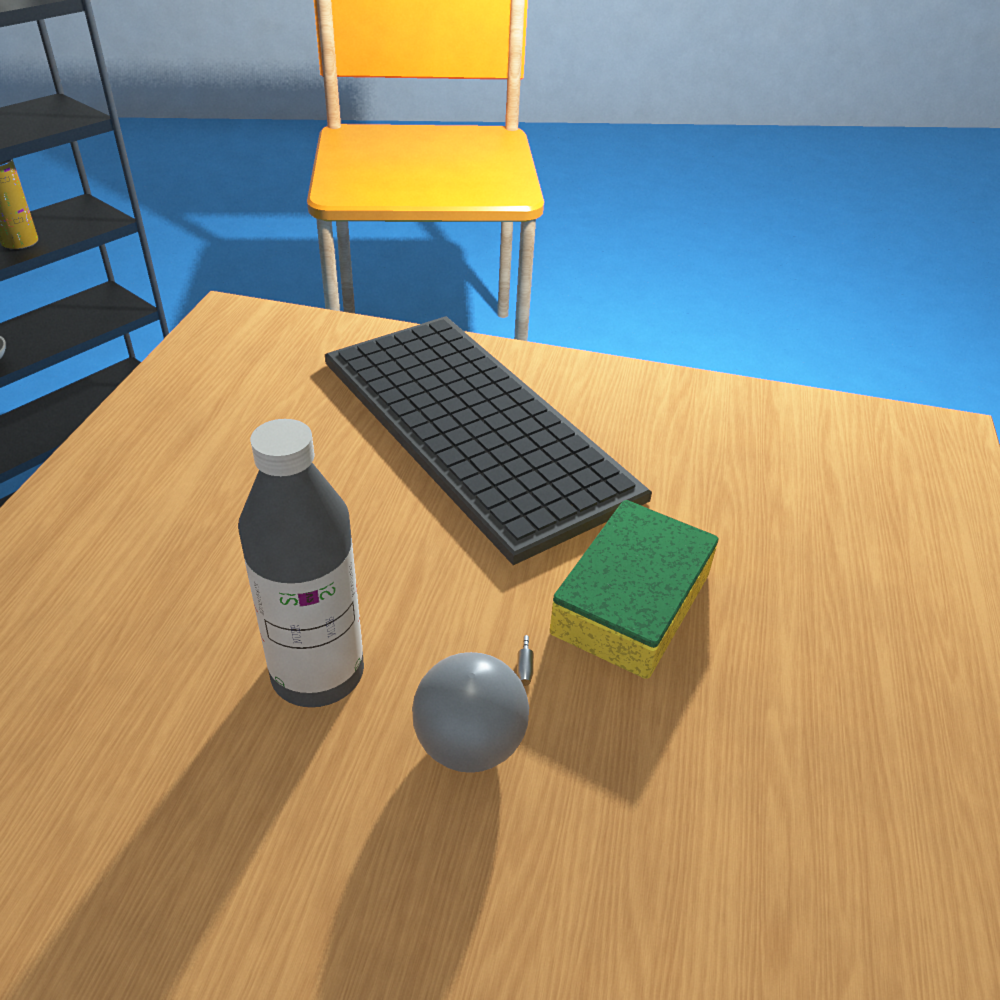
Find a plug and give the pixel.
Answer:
(525, 663)

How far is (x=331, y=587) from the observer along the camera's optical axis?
0.494 meters

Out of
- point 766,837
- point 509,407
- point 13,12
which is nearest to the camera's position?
point 766,837

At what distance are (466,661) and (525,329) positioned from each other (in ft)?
4.652

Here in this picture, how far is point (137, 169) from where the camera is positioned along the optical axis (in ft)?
9.323

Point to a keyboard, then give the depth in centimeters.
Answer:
(486, 437), 73.3 centimeters

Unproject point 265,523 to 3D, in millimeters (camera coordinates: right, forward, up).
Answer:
(-120, 464, -12)

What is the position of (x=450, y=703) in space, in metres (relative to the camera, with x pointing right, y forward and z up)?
(-0.027, 0.488, -0.109)

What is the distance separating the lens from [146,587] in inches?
24.48

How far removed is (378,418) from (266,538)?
1.029 ft

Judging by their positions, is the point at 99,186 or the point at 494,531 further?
the point at 99,186

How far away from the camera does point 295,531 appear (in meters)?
0.464

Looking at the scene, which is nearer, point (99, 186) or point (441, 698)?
point (441, 698)

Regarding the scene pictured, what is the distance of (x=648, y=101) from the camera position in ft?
10.714

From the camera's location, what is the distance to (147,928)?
1.490ft

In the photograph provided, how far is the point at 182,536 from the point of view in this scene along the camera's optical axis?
66.0cm

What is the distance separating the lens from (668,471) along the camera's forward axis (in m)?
0.736

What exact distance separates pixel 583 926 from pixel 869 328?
2139 millimetres

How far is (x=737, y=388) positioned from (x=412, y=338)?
0.302 m
